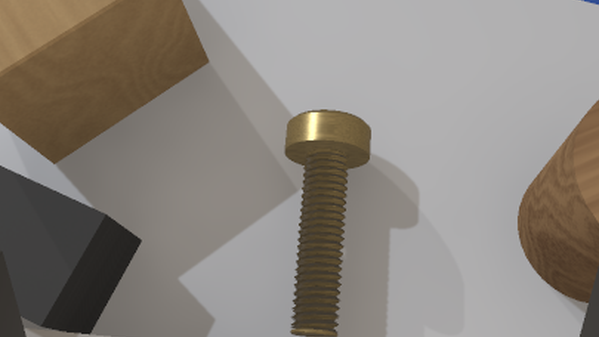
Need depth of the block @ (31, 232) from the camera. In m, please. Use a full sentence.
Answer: The depth of the block @ (31, 232) is 0.157 m.
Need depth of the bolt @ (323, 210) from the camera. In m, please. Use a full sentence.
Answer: The depth of the bolt @ (323, 210) is 0.164 m.
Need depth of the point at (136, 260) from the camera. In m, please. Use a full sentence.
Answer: The depth of the point at (136, 260) is 0.181 m.
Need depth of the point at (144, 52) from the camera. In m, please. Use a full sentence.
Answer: The depth of the point at (144, 52) is 0.175 m.
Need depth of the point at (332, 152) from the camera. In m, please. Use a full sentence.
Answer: The depth of the point at (332, 152) is 0.168 m.
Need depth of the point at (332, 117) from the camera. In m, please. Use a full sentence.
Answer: The depth of the point at (332, 117) is 0.165 m.
